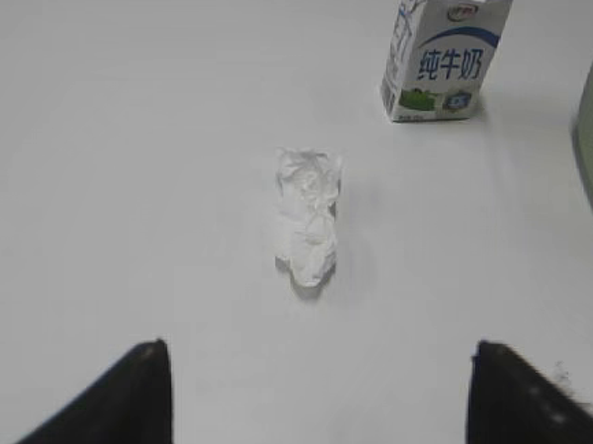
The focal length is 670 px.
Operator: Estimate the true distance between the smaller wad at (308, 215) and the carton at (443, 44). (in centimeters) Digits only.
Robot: 15.3
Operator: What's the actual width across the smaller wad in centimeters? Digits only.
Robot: 3.7
